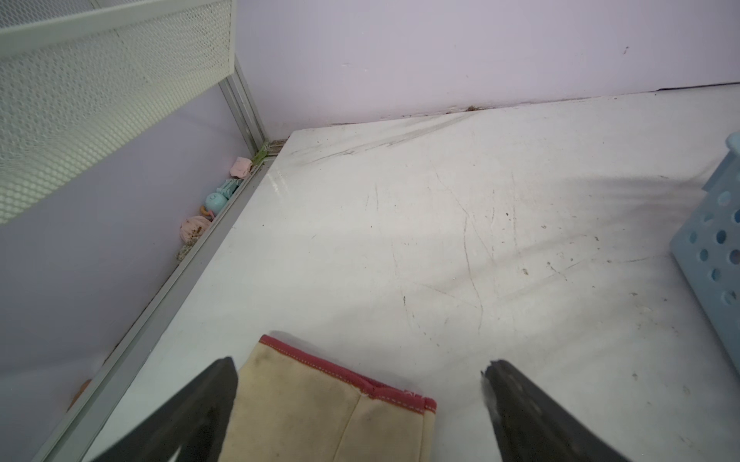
farther target (the table located at column 439, row 239, the point at column 271, row 107): the point at column 271, row 107
farther target (the point at column 564, row 113, the point at column 121, row 429): the point at column 564, row 113
farther target (the point at column 419, row 92, the point at column 365, row 394): the point at column 419, row 92
farther target (the point at column 628, row 346, the point at column 169, row 111): the point at column 169, row 111
straight-line distance the table located at column 439, row 239 to the point at column 365, row 394: 14 cm
